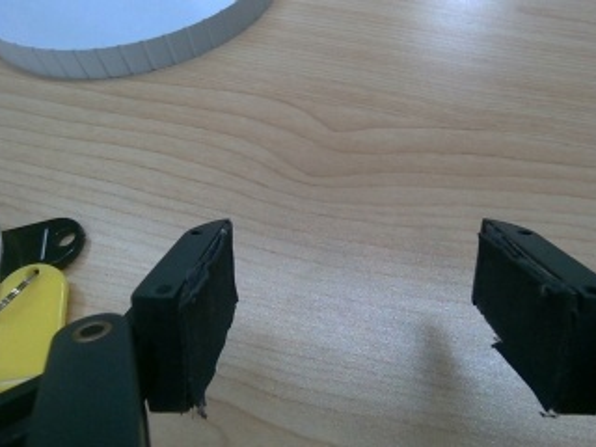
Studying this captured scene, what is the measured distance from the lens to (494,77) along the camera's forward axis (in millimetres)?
177

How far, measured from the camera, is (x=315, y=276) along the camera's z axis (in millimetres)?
135

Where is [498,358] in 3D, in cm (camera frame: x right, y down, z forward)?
(6.0, 4.0, 11.7)

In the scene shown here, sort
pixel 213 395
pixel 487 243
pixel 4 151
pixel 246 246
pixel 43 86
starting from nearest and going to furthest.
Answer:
pixel 487 243 < pixel 213 395 < pixel 246 246 < pixel 4 151 < pixel 43 86

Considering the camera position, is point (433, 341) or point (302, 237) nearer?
point (433, 341)

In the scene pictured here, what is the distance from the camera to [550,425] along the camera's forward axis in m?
0.11

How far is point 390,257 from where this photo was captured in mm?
136

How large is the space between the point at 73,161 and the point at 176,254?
0.400 feet

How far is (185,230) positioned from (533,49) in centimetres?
17.8

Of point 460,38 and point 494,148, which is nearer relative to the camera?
point 494,148

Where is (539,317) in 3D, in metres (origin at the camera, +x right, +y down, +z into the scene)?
(0.044, 0.017, 0.071)

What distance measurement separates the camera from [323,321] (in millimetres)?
127

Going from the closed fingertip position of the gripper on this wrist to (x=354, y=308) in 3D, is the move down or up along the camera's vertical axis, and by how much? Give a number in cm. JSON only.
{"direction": "down", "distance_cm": 2.1}

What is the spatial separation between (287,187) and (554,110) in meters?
0.12

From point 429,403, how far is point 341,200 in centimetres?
7.3

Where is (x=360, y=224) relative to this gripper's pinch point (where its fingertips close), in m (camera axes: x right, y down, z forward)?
(0.007, -0.006, 0.032)

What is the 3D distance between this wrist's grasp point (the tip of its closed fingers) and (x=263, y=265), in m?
0.04

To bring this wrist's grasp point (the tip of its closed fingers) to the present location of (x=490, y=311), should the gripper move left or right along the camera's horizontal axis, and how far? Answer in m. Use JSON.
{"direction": "right", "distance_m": 0.028}

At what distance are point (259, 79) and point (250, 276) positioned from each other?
98mm

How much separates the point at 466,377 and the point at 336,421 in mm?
40

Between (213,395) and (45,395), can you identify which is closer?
(45,395)

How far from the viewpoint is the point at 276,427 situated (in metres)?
0.11

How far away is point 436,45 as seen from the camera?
0.19 metres

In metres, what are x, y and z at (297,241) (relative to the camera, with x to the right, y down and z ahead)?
(0.000, 0.006, 0.143)

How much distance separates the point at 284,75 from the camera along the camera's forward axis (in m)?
0.19

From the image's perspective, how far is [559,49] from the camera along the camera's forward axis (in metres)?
0.18

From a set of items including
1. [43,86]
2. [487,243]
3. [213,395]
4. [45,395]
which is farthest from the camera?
[43,86]
